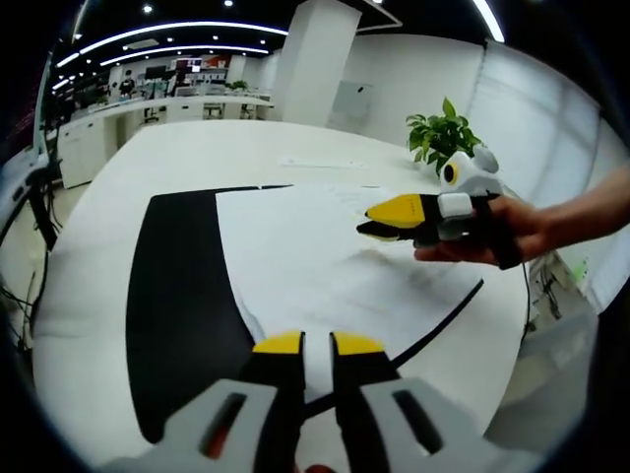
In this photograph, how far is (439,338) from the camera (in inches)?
7.20

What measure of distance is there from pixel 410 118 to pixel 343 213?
0.732m

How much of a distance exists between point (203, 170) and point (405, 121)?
9.487 ft

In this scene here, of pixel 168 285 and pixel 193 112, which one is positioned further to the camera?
pixel 193 112

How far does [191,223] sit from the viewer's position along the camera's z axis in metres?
0.228

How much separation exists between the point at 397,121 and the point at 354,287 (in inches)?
119.22

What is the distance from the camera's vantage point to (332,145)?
0.723 metres

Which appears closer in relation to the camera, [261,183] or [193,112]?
[261,183]

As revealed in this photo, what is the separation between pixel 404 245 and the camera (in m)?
0.290

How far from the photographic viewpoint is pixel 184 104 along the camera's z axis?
1.437 m

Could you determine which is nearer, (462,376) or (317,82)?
(462,376)

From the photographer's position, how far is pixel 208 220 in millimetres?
241

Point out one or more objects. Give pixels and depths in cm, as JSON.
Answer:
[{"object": "potted plant", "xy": [442, 134], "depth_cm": 68.1}, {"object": "turned blank page", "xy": [304, 257], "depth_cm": 23.0}, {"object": "black folder", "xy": [177, 295], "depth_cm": 15.3}]

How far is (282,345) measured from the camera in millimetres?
91

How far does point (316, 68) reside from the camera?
210.2 centimetres

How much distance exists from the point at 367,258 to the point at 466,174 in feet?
0.522

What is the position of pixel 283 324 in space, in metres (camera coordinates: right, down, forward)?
(-0.028, 0.073, 0.161)

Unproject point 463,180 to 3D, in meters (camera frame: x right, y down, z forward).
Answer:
(0.167, -0.064, 0.189)
